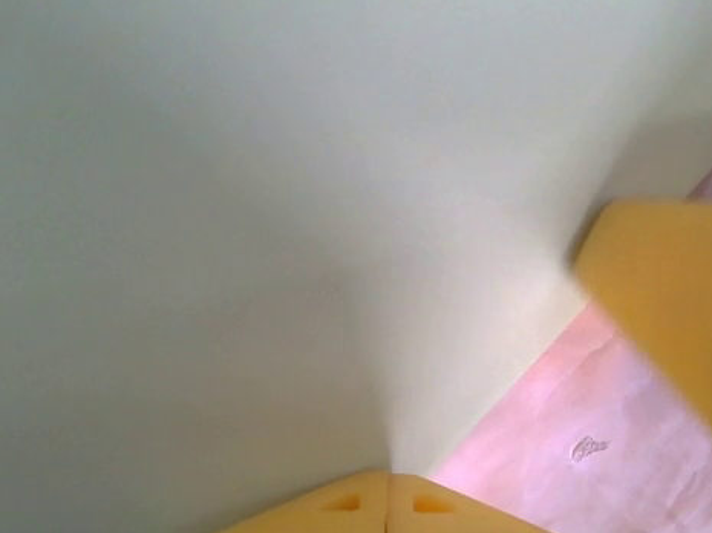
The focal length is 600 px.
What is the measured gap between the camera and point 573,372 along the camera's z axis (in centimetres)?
10.9

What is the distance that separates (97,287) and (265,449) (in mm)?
31

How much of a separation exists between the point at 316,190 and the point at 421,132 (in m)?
0.014

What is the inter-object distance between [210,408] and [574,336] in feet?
0.215

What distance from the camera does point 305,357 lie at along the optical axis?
0.073 m

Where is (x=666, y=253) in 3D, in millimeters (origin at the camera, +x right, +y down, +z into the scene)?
(41, -2, 77)

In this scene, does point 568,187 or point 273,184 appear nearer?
point 273,184

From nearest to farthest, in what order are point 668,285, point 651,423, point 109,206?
point 109,206 < point 668,285 < point 651,423

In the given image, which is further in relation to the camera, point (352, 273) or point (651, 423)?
point (651, 423)

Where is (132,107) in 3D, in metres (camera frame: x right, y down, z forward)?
(-0.019, -0.013, 0.052)

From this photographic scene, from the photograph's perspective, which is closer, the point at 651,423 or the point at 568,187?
the point at 568,187

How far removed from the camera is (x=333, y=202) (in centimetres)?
6.7

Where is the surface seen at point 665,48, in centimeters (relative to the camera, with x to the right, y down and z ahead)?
(4.5, -3.2, 8.6)

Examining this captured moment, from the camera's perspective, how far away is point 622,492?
0.477 feet

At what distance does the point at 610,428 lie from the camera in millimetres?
127

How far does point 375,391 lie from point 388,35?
0.045 meters

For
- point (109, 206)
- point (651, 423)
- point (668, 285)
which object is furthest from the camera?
point (651, 423)

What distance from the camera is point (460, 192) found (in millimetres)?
76

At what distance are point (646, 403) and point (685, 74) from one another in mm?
75

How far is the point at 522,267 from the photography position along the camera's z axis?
8.9 centimetres

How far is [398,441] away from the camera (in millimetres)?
90

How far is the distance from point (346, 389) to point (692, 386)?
42mm

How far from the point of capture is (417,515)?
7.5cm
